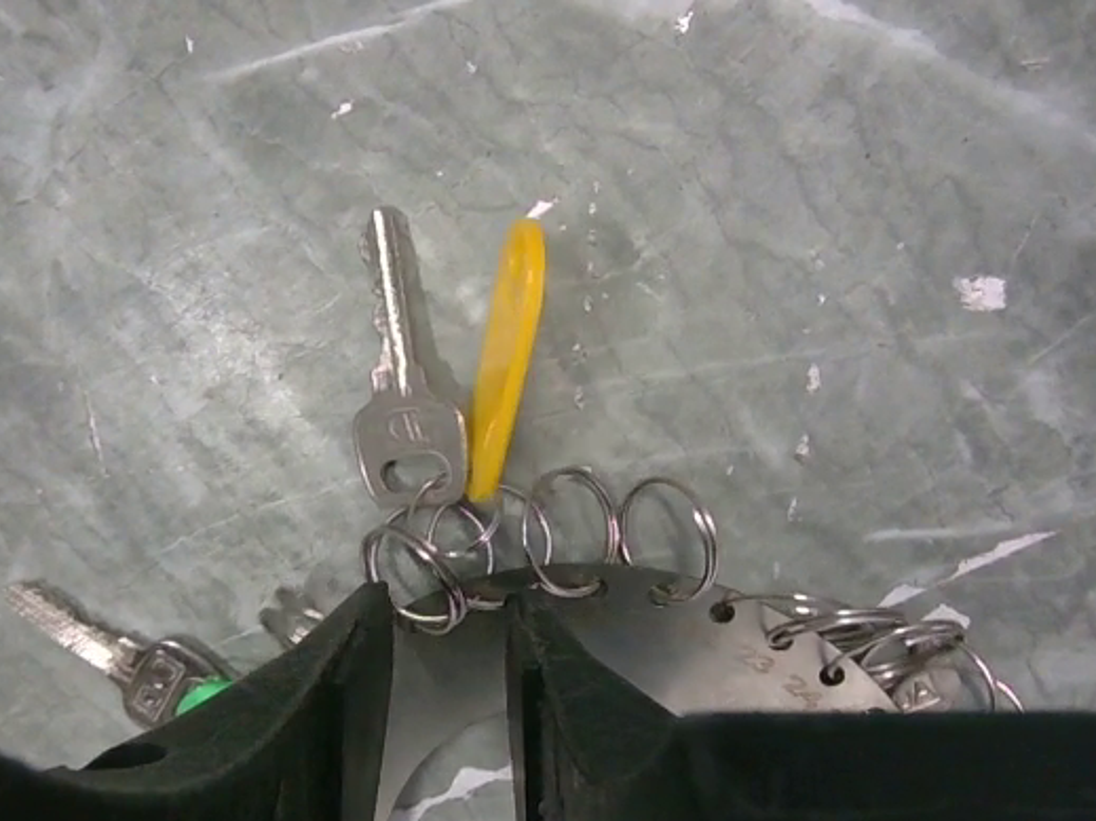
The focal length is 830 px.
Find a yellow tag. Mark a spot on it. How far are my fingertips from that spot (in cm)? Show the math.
Where the fingertips would meet: at (463, 594), depth ≈ 14.9 cm
Yellow tag: at (518, 294), depth ≈ 14.1 cm
Ahead = object depth − fingertip depth = 14.1 − 14.9 = -0.8 cm
Right of the fingertips ≈ 1.0 cm
Down from the fingertips ≈ -5.2 cm
Distance = √(ahead² + right² + down²) = √((-0.8)² + 1.0² + (-5.2)²) = 5.4 cm
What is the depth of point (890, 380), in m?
0.142
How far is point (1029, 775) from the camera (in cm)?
3.3
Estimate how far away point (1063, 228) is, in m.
0.132
